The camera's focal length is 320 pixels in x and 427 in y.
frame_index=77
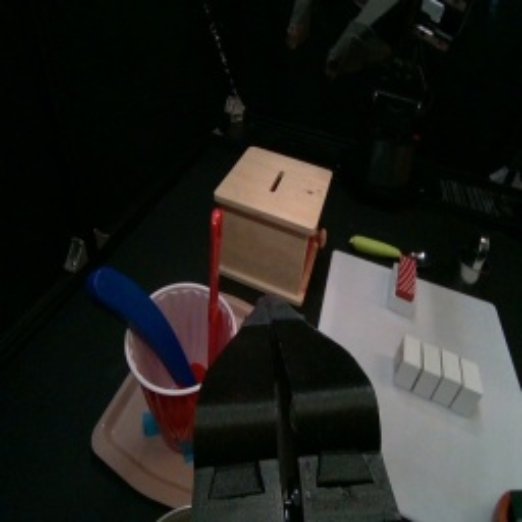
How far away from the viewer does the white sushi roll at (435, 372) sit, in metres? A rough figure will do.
0.37 metres.
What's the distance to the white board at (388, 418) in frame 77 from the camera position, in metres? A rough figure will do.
0.38 metres.
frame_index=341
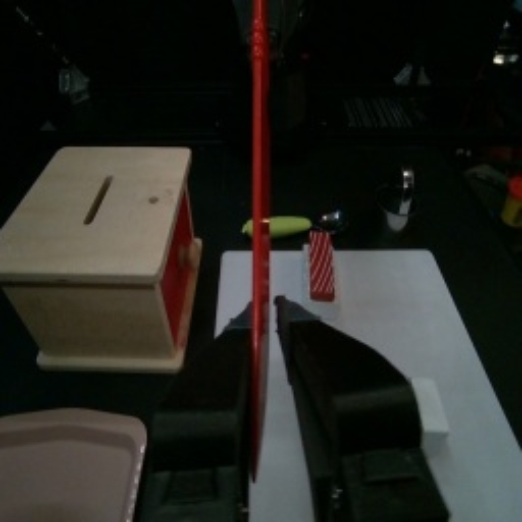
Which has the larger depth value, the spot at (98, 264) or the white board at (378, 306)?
The white board at (378, 306).
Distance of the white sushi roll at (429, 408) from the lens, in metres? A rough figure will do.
0.25 metres.
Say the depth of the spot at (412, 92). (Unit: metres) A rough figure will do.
0.71 metres.
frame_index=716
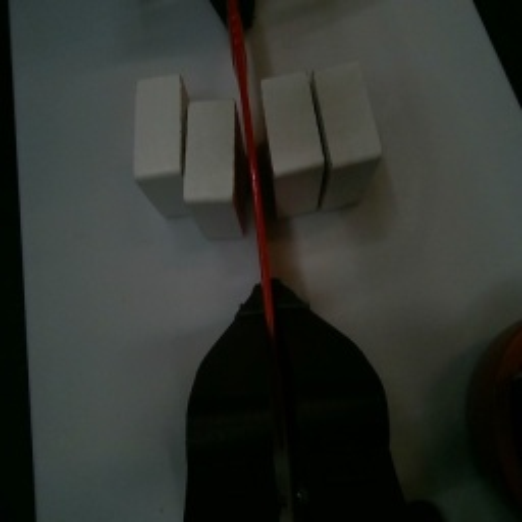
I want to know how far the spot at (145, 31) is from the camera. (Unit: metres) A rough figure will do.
0.18 metres.
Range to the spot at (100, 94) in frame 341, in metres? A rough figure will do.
0.67 metres.
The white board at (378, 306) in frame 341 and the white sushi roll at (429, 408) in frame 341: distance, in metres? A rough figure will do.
0.12 metres.
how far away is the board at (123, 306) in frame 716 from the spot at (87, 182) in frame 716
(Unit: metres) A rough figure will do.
0.06 metres.
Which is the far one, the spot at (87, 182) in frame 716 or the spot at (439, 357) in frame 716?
The spot at (87, 182) in frame 716.
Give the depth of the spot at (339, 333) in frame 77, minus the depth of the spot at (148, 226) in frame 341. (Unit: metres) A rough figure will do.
0.18 metres.
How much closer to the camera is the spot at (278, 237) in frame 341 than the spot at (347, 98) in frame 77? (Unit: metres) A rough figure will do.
0.41 metres.
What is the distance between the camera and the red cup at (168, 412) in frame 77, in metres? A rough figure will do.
0.26 metres.
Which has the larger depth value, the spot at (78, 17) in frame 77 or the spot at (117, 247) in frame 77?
The spot at (117, 247) in frame 77.
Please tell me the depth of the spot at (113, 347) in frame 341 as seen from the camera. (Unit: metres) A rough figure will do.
0.30 metres.
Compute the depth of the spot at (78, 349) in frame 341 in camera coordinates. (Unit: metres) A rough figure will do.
0.31 metres.
